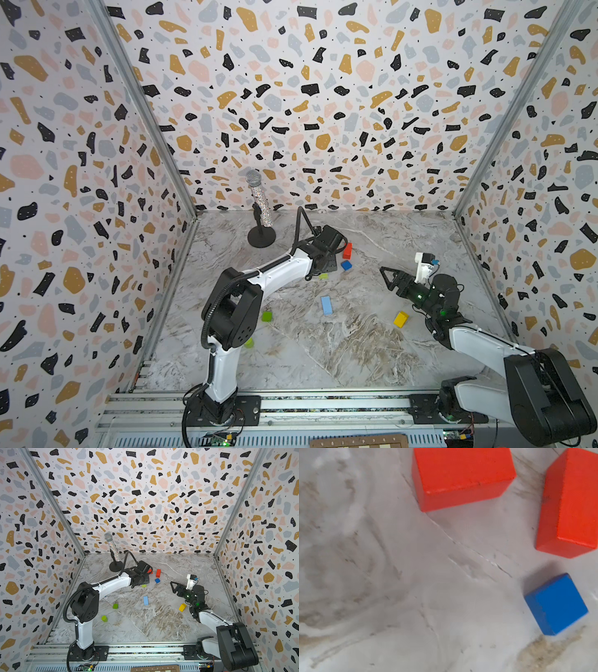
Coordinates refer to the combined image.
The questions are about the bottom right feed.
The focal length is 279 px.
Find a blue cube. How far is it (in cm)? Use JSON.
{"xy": [556, 604], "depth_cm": 18.6}
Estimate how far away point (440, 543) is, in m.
0.193
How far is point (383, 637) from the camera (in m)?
0.181
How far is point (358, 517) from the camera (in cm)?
18.6
